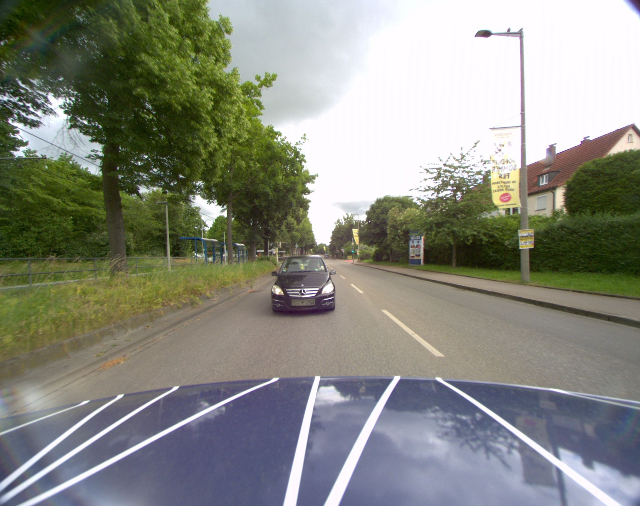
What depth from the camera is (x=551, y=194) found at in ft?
67.4

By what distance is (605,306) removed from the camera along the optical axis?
22.3 ft

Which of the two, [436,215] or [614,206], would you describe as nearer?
[614,206]

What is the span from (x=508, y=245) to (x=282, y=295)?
51.9ft

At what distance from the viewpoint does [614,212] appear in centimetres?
1129

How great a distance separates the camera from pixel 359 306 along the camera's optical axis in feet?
25.4

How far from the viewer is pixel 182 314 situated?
20.8ft

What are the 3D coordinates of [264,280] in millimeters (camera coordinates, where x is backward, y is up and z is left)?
(-15693, -1822, 3735)

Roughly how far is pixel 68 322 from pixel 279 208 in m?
14.2

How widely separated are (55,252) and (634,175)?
126ft

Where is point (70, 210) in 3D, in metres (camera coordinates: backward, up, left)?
(-18.88, 3.37, 20.04)

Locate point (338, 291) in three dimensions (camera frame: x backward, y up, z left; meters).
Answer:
(-10.80, -1.78, -0.86)

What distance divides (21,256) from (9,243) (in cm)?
115

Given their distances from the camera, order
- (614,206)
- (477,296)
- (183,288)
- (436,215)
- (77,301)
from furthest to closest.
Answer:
(436,215), (614,206), (477,296), (183,288), (77,301)

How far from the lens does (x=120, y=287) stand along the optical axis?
23.0ft

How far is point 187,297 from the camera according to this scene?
6963 mm

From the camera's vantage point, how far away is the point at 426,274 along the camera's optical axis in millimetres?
17514

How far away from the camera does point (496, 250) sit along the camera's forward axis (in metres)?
16.5

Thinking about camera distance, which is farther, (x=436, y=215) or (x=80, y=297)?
(x=436, y=215)

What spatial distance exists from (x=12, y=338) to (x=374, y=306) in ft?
24.8

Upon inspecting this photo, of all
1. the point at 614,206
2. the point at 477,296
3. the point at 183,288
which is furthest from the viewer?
the point at 614,206

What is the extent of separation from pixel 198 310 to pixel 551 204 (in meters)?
27.8
